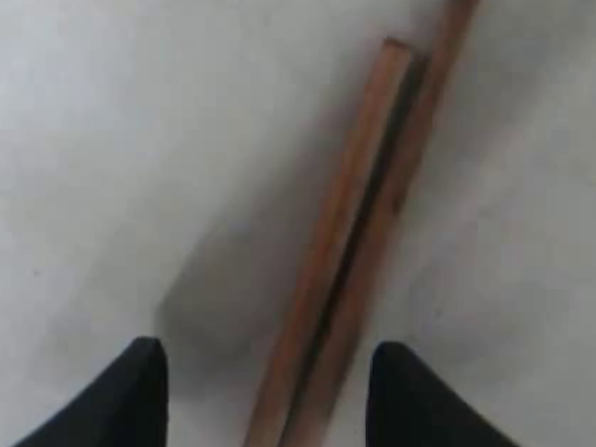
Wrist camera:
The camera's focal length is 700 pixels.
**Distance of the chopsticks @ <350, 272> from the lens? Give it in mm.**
Maybe 122 millimeters.

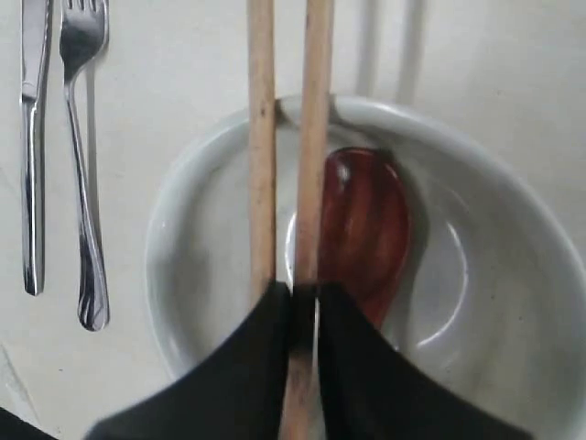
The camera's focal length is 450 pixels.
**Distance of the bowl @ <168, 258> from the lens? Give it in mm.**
Maybe 147 millimeters.

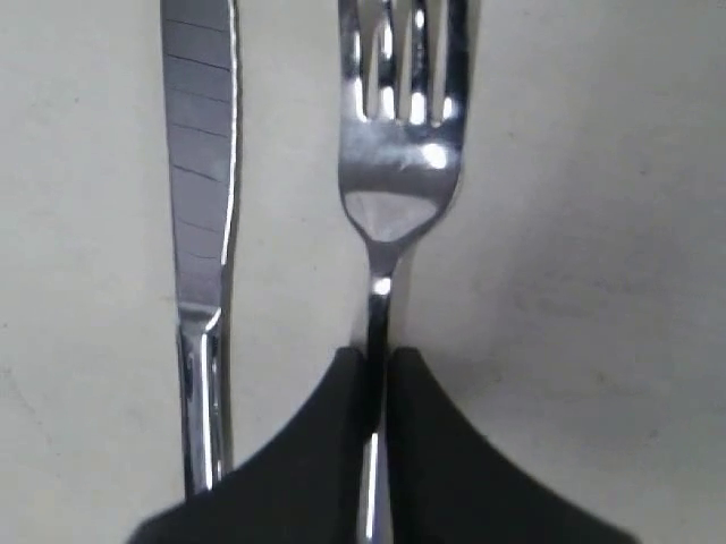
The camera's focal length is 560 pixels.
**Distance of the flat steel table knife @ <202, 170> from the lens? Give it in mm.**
Maybe 124 millimeters.

